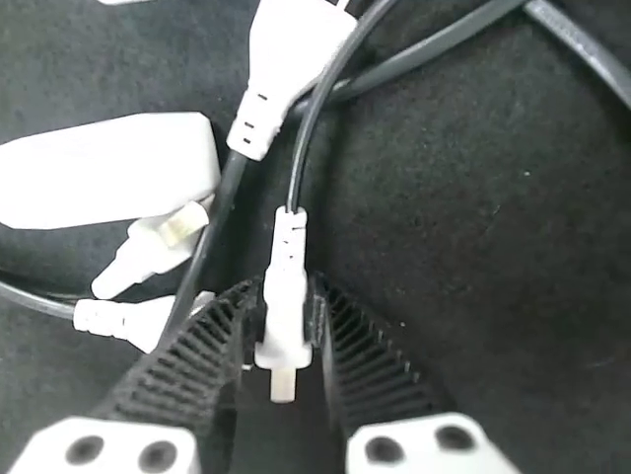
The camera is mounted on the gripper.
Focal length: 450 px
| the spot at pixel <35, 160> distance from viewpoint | 104mm |
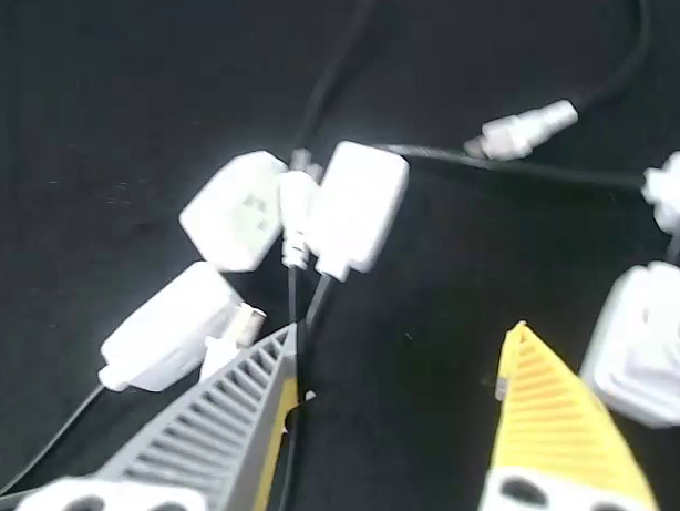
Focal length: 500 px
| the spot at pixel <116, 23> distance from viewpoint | 283mm |
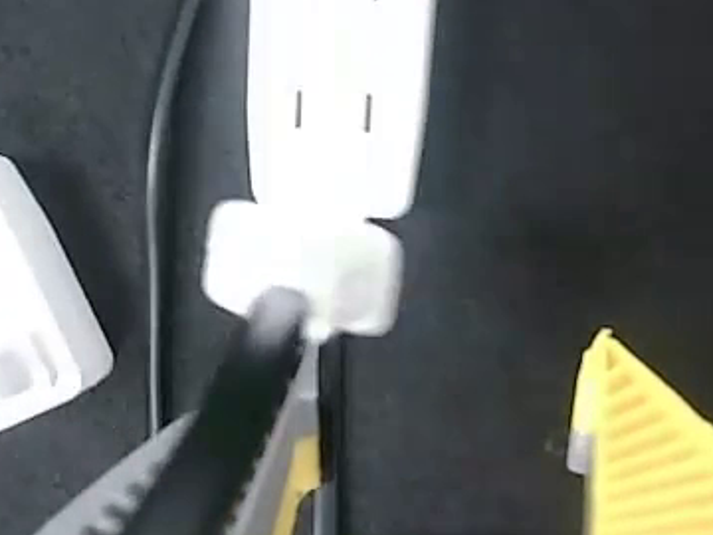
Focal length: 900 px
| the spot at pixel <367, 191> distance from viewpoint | 153mm |
